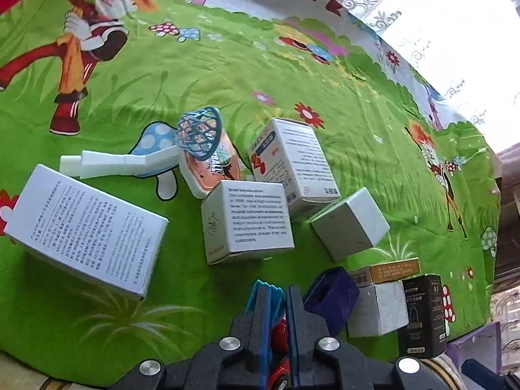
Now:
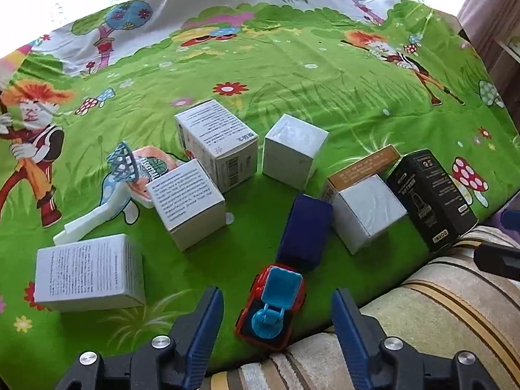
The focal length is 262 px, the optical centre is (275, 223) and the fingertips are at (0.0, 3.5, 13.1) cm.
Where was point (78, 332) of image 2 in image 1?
[39, 291]
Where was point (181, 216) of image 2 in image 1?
[249, 242]
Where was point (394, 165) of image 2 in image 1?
[411, 276]
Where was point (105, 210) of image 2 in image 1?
[139, 164]
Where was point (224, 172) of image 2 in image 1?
[293, 210]
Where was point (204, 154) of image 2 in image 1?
[288, 183]
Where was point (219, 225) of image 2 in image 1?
[256, 258]
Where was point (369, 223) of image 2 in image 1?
[384, 323]
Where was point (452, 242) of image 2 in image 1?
[423, 359]
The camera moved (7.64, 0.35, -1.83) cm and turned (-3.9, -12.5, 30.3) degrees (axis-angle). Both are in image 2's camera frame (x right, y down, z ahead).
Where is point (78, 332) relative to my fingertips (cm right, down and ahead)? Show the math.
In image 1: (39, 291)
Lens distortion: too large to triangulate
Estimated depth ≈ 14.4 cm
Right of the camera ≈ -15.0 cm
Down from the camera ≈ 8.3 cm
From the fingertips = (right, down, depth) - fingertips = (-15.0, 8.3, 14.4) - (0.0, 3.5, 13.1) = (-15.0, 4.8, 1.3) cm
Between the fingers? no
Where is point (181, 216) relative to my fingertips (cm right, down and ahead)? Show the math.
In image 1: (249, 242)
Lens distortion: small
Corrected for the turn = (249, 242) rotated by (3.9, 12.5, -30.3) degrees = (312, 221)
Parallax in x = 312 - 181 = 131 px
Pixels from centre = 312 - 275 = 37 px
Depth = (focal length * move right - pixels from centre * move ahead) / parallax = (262 * 7.64 - 37 * (-1.83)) / 131 = (2001.68 - (-67.71)) / 131 = 2069.39 / 131 = 15.8 cm
Right of the camera ≈ -5.9 cm
Down from the camera ≈ -0.5 cm
From the fingertips = (right, down, depth) - fingertips = (-5.9, -0.5, 15.8) - (0.0, 3.5, 13.1) = (-5.9, -4.0, 2.7) cm
Between the fingers? no
